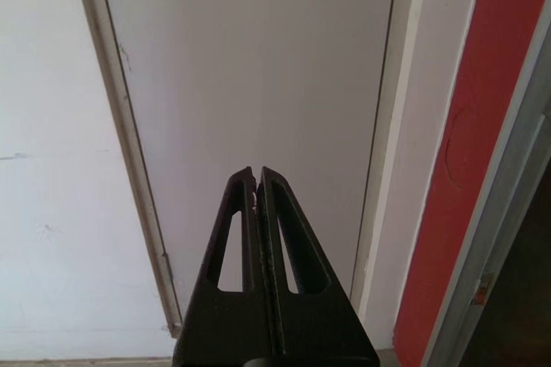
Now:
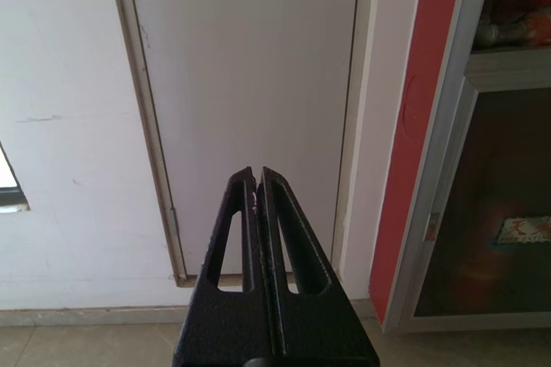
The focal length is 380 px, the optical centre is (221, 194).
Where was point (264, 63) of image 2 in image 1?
[273, 90]
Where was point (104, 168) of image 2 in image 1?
[81, 212]
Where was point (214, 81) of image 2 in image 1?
[212, 111]
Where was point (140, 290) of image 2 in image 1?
[129, 342]
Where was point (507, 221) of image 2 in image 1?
out of view
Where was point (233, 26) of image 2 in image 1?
[235, 45]
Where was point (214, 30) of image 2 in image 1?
[211, 50]
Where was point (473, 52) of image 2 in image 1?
out of view
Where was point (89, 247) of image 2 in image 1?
[68, 297]
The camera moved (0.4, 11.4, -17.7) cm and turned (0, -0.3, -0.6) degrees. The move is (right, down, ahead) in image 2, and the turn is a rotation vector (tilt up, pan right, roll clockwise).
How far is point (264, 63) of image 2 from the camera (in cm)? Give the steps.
In image 1: (273, 90)
Lens distortion: small
Corrected for the turn = (273, 90) rotated by (0, 0.3, 0.6) degrees = (276, 90)
Parallax in y = 90 - 63 = 27 px
Pixels from centre = 90 - 194 = -104 px
Depth = (focal length · move down - pixels from centre · move ahead) / parallax = (380 · 11.4 - (-104) · (-17.7)) / 27 = (4332 - 1840.8) / 27 = 2491.2 / 27 = 92.3 cm
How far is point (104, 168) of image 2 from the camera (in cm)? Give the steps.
In image 1: (81, 212)
Lens distortion: small
Corrected for the turn = (81, 212) rotated by (0, 0.3, 0.6) degrees = (83, 211)
Parallax in y = 211 - 168 = 43 px
Pixels from centre = 211 - 194 = 17 px
Depth = (focal length · move down - pixels from centre · move ahead) / parallax = (380 · 11.4 - 17 · (-17.7)) / 43 = (4332 - (-300.9)) / 43 = 4632.9 / 43 = 107.7 cm
